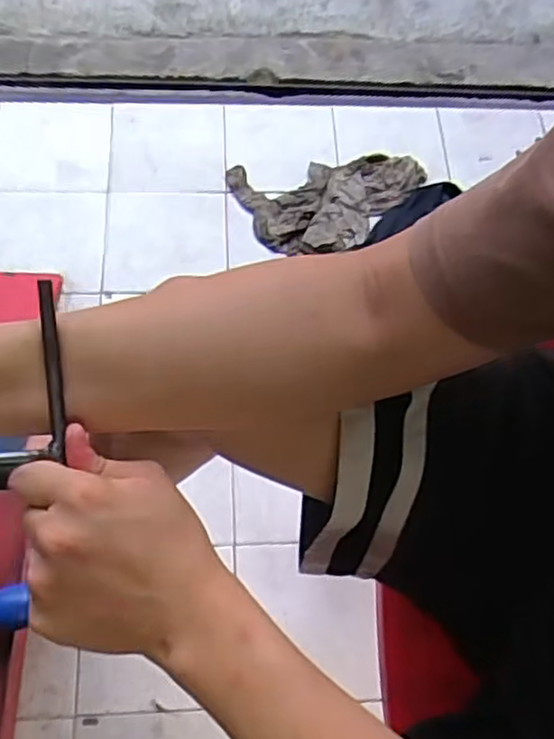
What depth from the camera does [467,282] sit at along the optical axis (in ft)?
1.08

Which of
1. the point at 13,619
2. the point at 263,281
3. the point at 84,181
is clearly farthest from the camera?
the point at 84,181

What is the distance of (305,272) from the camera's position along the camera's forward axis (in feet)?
1.26

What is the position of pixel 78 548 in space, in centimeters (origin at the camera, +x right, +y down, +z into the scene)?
(-9.2, 8.2, 32.2)

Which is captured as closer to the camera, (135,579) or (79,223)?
(135,579)

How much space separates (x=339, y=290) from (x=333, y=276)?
0.034 feet

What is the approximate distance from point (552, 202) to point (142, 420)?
22.6 cm

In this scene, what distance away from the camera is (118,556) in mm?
331

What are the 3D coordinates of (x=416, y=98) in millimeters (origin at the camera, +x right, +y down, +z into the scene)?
(266, -518, 1349)

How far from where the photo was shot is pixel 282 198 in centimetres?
119.6

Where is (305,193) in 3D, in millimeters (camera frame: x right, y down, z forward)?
(47, -296, 1186)

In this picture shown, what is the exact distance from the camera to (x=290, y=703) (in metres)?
0.32

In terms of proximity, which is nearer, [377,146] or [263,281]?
[263,281]

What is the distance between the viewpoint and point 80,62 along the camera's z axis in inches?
54.77

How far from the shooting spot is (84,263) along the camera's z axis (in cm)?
111.9

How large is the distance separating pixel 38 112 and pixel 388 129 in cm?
62.9

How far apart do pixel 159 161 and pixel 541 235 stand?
96.6cm

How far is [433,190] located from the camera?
119.2 cm

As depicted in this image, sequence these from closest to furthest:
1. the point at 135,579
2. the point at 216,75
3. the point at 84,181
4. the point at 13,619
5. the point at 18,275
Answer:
the point at 135,579, the point at 13,619, the point at 18,275, the point at 84,181, the point at 216,75

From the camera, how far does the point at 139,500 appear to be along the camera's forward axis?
0.35m

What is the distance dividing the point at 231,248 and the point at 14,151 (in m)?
0.43

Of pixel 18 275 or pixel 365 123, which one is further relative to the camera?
pixel 365 123

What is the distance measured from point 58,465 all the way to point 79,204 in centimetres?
92.1
